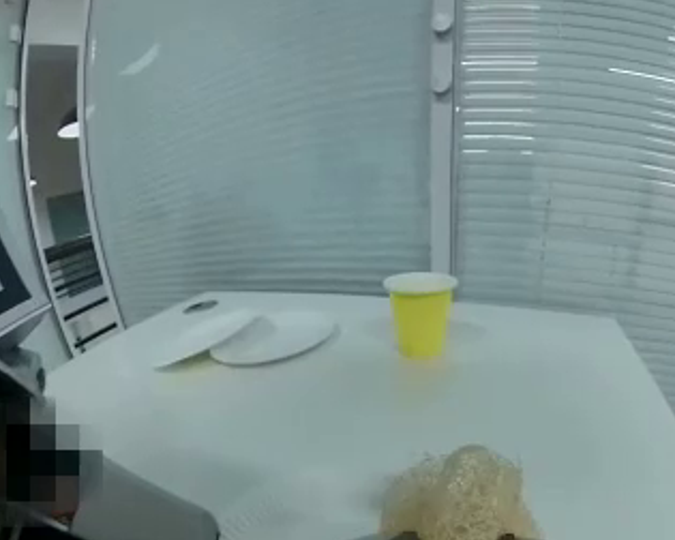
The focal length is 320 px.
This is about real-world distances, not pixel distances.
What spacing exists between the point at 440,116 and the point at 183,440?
49.7cm

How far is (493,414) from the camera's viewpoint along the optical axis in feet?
0.66

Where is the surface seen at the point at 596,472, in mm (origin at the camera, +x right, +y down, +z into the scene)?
(148, 116, 122)

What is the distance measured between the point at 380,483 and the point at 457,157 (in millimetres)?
463

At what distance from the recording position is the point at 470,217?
489 millimetres

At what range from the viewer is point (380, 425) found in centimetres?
21.6

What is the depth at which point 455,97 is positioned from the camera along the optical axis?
462 mm

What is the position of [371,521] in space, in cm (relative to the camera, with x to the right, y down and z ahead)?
(0.9, 12.7, 13.6)

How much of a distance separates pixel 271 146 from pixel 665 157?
2.126 feet

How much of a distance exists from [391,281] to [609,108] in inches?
15.90

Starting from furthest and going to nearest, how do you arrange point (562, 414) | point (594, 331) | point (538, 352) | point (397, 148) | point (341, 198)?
point (341, 198)
point (397, 148)
point (594, 331)
point (538, 352)
point (562, 414)

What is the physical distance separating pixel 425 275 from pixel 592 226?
29.3 cm

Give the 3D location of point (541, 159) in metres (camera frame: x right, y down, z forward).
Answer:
(0.277, -0.180, 0.419)

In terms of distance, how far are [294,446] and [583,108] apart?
541 millimetres

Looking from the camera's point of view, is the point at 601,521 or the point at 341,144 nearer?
the point at 601,521

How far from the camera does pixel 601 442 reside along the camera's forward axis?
5.62 inches

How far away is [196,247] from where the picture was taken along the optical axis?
2.641ft

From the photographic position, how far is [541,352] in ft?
0.91

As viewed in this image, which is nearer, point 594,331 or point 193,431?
point 193,431

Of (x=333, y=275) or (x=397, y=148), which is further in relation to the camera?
(x=333, y=275)

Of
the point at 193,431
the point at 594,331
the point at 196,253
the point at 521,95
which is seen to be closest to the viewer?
the point at 193,431

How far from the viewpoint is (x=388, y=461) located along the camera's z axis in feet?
0.58

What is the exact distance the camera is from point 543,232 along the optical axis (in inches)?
17.06
